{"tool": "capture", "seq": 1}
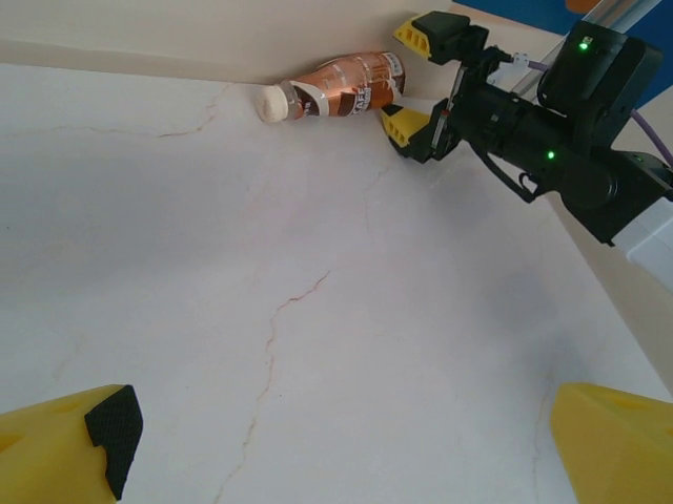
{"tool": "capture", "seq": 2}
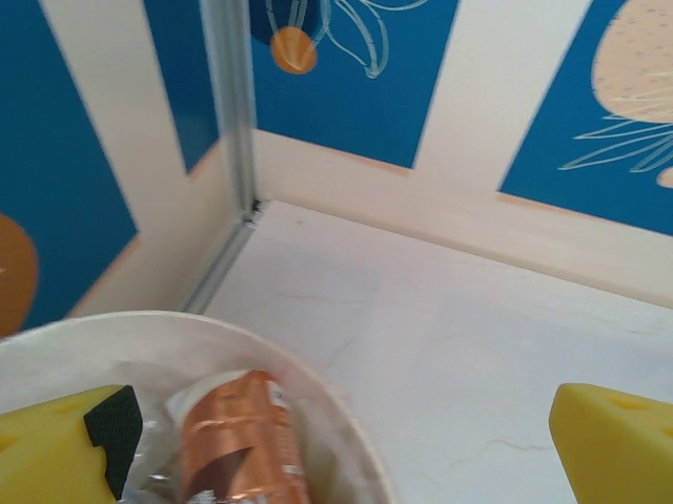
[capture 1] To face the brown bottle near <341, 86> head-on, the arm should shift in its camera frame up.
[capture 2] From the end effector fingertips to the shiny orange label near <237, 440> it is 0.133 meters.
